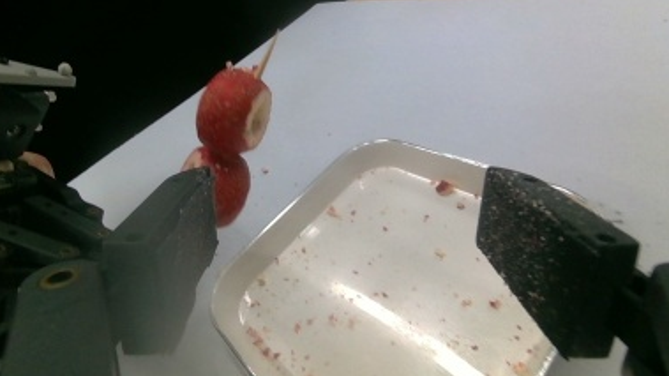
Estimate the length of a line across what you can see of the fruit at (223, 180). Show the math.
Real size ~ 2.6 cm
Edge pixels: (202, 146), (241, 209)
Size in pixels = sqrt((241 - 202)**2 + (209 - 146)**2) = 74 px
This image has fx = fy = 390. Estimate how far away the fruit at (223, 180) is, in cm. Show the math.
Depth = focal length * real size / size in pixels = 390 * 2.6 / 74 = 13.7 cm
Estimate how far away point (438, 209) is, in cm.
20.9
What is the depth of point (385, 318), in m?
0.175
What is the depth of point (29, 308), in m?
0.055
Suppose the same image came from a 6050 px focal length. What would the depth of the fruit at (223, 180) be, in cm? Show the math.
Depth = focal length * real size / size in pixels = 6050 * 2.6 / 74 = 212.6 cm
